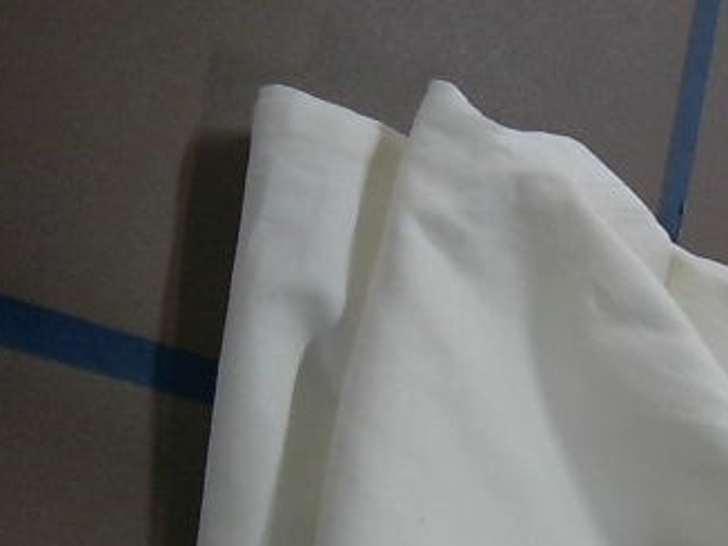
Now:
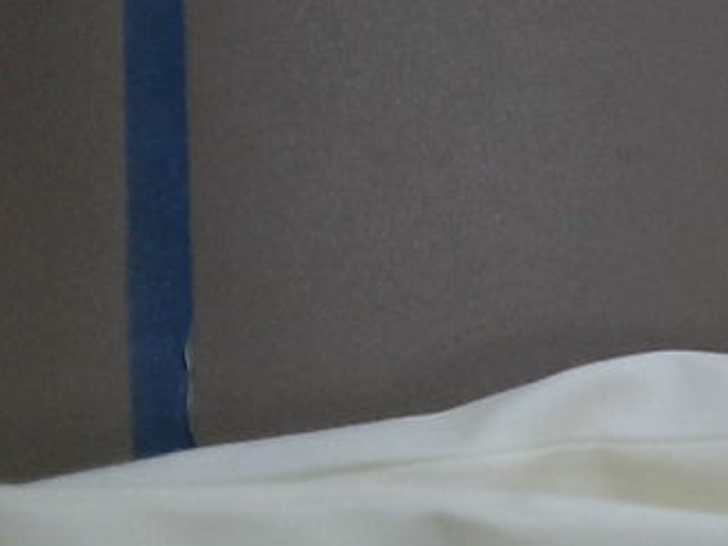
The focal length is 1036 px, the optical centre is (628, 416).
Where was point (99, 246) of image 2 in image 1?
[657, 136]
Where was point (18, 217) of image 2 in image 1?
[630, 107]
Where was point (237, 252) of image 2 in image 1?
[708, 164]
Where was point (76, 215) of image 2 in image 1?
[652, 116]
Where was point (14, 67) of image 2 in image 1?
[642, 25]
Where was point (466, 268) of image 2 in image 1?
out of view
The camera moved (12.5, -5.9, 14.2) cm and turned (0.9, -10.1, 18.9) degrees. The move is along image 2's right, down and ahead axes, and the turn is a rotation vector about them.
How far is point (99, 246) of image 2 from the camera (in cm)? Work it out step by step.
Match in image 1: (657, 136)
Lens distortion: small
Without the rotation = (657, 136) rotated by (-0.9, 10.1, -18.9) degrees = (747, 125)
Shift in x = 747 - 99 = 648 px
Pixels from centre = 747 - 628 = 119 px
Depth = (focal length * move right - pixels from centre * move ahead) / shift = (1036 * 12.5 - 119 * 14.2) / 648 = (12950 - 1689.8) / 648 = 11260.2 / 648 = 17.4 cm
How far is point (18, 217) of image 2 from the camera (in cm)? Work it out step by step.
Match in image 1: (630, 107)
Lens distortion: small
Without the rotation = (630, 107) rotated by (-0.9, 10.1, -18.9) degrees = (712, 108)
Shift in x = 712 - 18 = 694 px
Pixels from centre = 712 - 628 = 84 px
Depth = (focal length * move right - pixels from centre * move ahead) / shift = (1036 * 12.5 - 84 * 14.2) / 694 = (12950 - 1192.8) / 694 = 11757.2 / 694 = 16.9 cm
